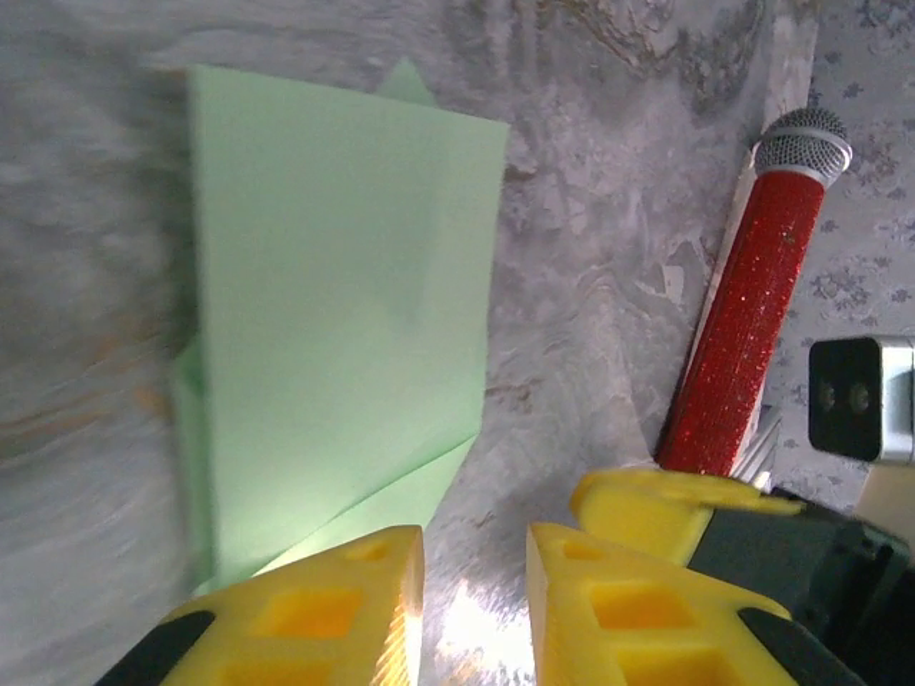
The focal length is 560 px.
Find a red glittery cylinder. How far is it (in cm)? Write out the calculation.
Pixel: (716, 399)
Opposite edges: (710, 313), (777, 336)
Size in pixels = √((777 − 710)² + (336 − 313)²) = 71 px
Physical size ≈ 3.9 cm
Distance from the camera = focal length × physical size ÷ size in pixels = 560 × 3.9 ÷ 71 = 30.8 cm
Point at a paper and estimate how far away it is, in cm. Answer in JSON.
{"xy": [348, 206], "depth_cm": 13.3}
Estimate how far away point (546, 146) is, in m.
0.19
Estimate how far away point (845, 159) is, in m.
0.32
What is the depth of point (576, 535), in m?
0.08
